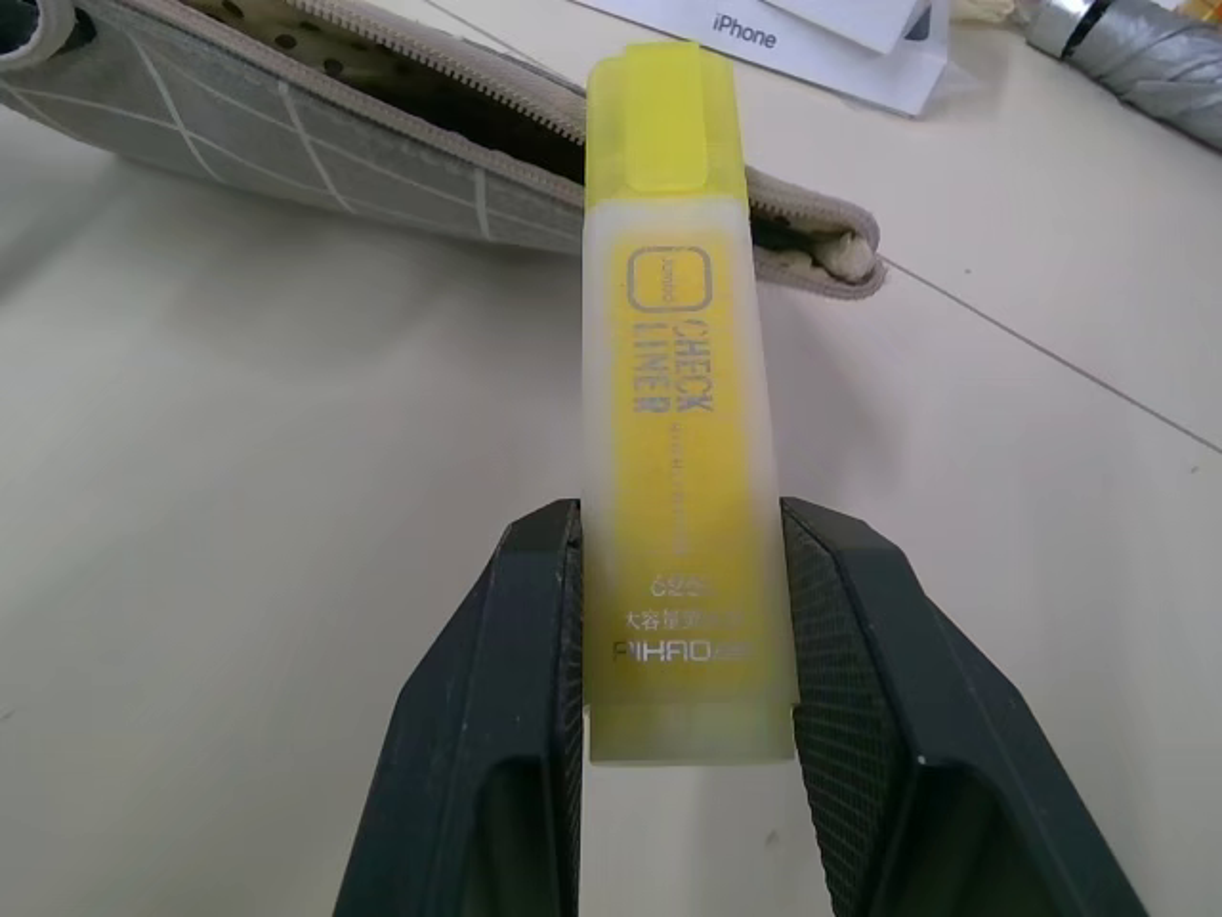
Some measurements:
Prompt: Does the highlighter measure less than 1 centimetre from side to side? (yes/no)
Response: No

